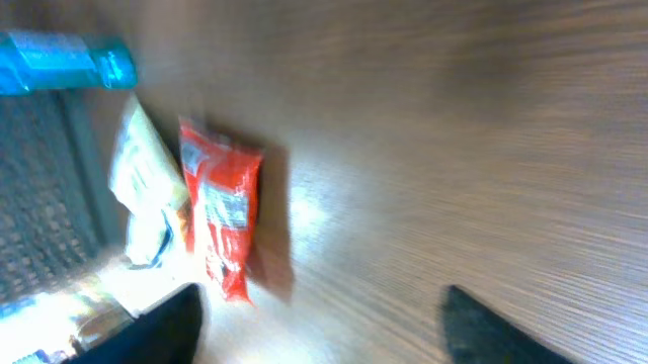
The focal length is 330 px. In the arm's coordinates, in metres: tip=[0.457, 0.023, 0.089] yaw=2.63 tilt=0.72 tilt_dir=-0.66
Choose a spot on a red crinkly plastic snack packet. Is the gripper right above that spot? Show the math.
Red crinkly plastic snack packet: pixel (219, 217)
Spot straight below the gripper: (450, 202)
Error right in the image ≈ -0.164 m
Error up in the image ≈ -0.049 m
Image right, in the arm's axes = (cos(yaw), sin(yaw)) = (cos(2.63), sin(2.63)) = (-0.872, 0.490)
Image up, in the arm's axes = (-sin(yaw), cos(yaw)) = (-0.490, -0.872)
Move = error right × image right + error up × image up = -0.164 × (-0.872, 0.490) + (-0.049) × (-0.490, -0.872) = (0.167, -0.038) m
Goal = tip + move = (0.457, 0.023) + (0.167, -0.038) = (0.624, -0.015) m
Length of the move = √(0.167² + (-0.038)²) = 0.171 m
Lined up (within 0.02 m)? 0.171 ≥ 0.02, so no
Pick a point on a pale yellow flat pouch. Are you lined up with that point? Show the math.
Pale yellow flat pouch: pixel (141, 192)
Spot straight below the gripper: (450, 202)
Error right in the image ≈ -0.326 m
Error up in the image ≈ -0.068 m, after correcting for the viewing angle (in raw pixels, the point is above the landing spot)
Image right, in the arm's axes = (cos(yaw), sin(yaw)) = (cos(2.63), sin(2.63)) = (-0.872, 0.490)
Image up, in the arm's axes = (-sin(yaw), cos(yaw)) = (-0.490, -0.872)
Move = error right × image right + error up × image up = -0.326 × (-0.872, 0.490) + (-0.068) × (-0.490, -0.872) = (0.318, -0.100) m
Goal = tip + move = (0.457, 0.023) + (0.318, -0.100) = (0.775, -0.077) m
Length of the move = √(0.318² + (-0.100)²) = 0.333 m
Lined up (within 0.02 m)? 0.333 ≥ 0.02, so no
